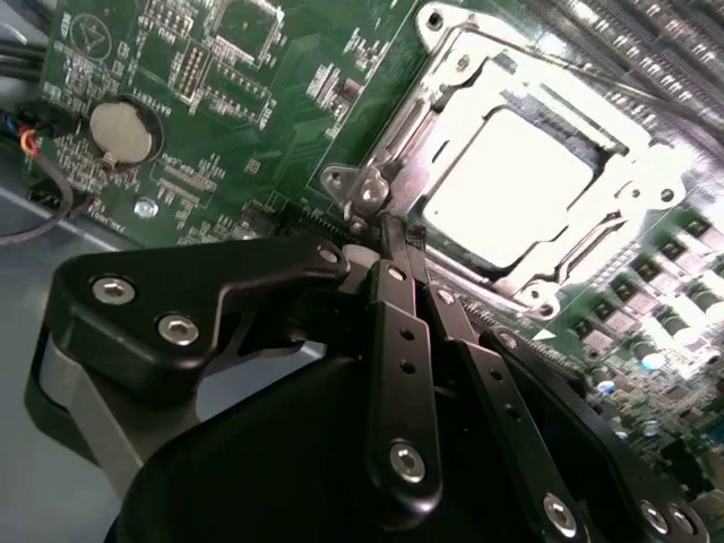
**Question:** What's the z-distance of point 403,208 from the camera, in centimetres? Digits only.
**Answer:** 14.7

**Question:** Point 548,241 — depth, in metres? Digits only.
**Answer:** 0.150

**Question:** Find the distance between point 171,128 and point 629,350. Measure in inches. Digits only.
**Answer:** 7.5

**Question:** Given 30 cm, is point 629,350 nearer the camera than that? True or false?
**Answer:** true

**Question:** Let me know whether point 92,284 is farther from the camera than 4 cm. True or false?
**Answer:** true

